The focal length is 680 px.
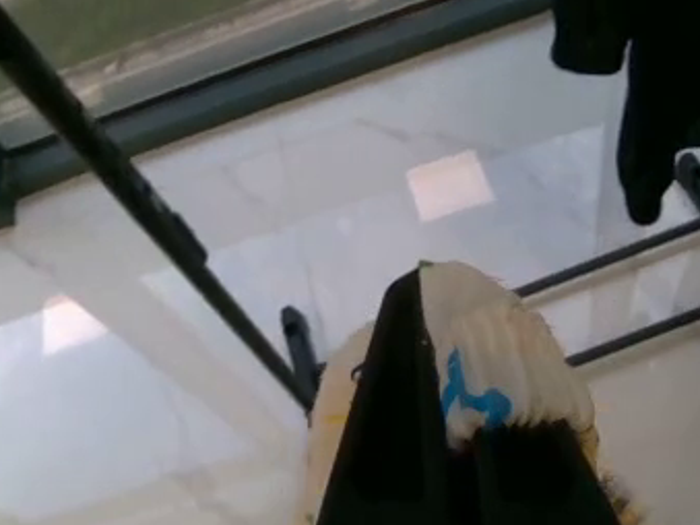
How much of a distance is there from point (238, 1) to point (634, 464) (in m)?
1.120

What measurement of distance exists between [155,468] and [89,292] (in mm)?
400

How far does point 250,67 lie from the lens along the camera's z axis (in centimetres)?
148.0

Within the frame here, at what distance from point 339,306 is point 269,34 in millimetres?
627

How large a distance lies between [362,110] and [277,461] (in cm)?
73.0

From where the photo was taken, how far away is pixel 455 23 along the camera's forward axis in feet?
4.668

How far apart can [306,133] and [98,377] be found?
2.051 feet

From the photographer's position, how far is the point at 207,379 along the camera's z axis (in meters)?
1.183

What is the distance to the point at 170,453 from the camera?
1.125 m

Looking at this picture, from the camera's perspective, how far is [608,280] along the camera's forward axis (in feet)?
3.648

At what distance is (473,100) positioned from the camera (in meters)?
1.363

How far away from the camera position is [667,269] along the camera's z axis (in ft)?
3.590

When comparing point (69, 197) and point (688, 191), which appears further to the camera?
point (69, 197)

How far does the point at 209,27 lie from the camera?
1418mm

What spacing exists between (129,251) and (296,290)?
374 millimetres

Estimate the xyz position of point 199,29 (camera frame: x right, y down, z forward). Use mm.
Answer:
(-303, -470, 1418)

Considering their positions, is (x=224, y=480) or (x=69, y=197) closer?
(x=224, y=480)

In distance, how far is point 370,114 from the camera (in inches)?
55.25

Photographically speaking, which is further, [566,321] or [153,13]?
[153,13]

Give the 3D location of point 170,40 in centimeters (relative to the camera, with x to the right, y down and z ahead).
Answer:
(-36.2, -45.0, 142.0)

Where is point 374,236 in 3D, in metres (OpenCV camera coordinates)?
(0.048, -0.047, 1.254)
